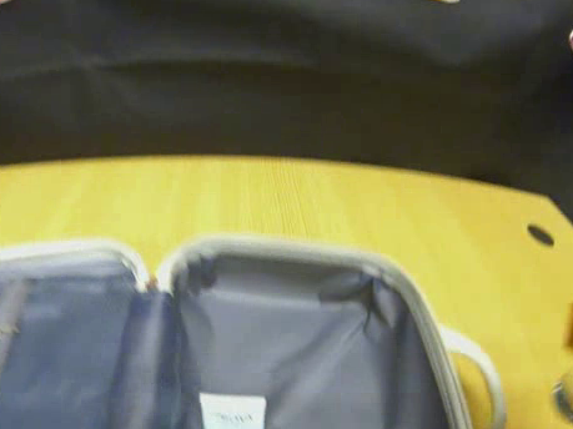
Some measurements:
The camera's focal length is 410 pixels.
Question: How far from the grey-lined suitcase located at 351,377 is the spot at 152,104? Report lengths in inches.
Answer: 17.4

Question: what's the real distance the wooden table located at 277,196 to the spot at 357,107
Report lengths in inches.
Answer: 7.3

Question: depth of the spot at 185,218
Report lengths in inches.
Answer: 17.7

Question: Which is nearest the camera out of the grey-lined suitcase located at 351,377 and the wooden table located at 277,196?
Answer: grey-lined suitcase

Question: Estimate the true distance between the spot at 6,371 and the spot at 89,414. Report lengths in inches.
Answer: 2.9

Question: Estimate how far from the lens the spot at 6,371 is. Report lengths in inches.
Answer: 7.8

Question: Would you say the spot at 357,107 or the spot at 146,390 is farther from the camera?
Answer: spot at 357,107

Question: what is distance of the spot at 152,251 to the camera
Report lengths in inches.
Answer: 15.3

